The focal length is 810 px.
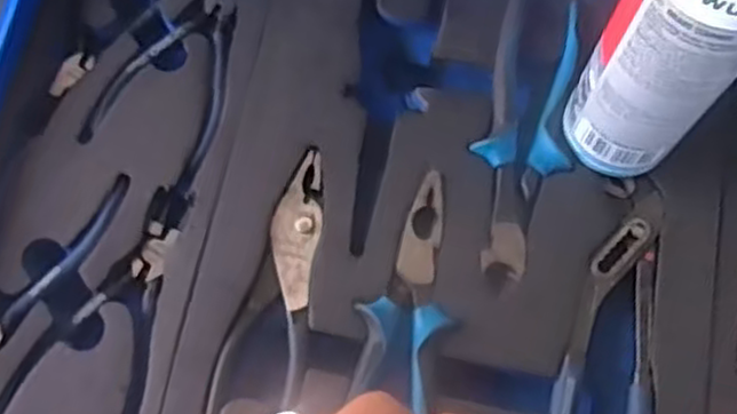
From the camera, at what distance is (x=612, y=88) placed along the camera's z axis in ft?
1.35

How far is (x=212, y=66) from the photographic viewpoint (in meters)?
0.50

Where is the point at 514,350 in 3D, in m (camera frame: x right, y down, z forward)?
(0.081, 0.080, 0.448)

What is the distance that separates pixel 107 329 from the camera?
0.45 m

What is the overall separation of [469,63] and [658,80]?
0.15m

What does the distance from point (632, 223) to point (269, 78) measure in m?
0.23

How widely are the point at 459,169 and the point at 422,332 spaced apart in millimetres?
100

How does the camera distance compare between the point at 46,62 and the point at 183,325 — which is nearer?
the point at 183,325

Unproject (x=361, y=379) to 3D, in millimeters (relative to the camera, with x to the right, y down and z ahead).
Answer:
(-4, 95, 440)

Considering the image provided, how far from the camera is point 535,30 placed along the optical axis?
513 mm

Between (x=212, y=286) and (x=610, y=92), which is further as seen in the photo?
(x=212, y=286)

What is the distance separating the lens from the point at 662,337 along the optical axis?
45.2 centimetres

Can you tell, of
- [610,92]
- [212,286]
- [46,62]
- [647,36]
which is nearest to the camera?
[647,36]

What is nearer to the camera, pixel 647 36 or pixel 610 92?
pixel 647 36

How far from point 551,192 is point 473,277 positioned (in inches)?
2.72

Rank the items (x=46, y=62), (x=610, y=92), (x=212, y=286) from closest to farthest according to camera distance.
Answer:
(x=610, y=92), (x=212, y=286), (x=46, y=62)

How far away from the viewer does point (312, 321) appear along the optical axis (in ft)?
1.48

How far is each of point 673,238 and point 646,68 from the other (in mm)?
133

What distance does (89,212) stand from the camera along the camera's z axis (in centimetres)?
47.2

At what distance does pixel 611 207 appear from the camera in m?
0.47

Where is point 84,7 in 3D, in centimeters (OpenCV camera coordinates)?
(-18.0, -12.6, 51.7)

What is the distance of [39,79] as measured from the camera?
1.655 ft

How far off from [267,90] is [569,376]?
24.2 centimetres
